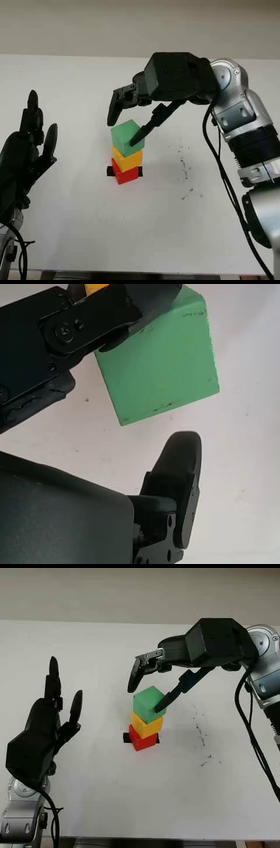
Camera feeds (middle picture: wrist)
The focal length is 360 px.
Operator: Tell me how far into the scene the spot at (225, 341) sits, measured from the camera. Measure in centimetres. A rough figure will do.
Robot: around 31 cm
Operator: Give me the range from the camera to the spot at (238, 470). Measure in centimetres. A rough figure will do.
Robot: around 40 cm
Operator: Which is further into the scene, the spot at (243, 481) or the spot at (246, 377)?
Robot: the spot at (243, 481)
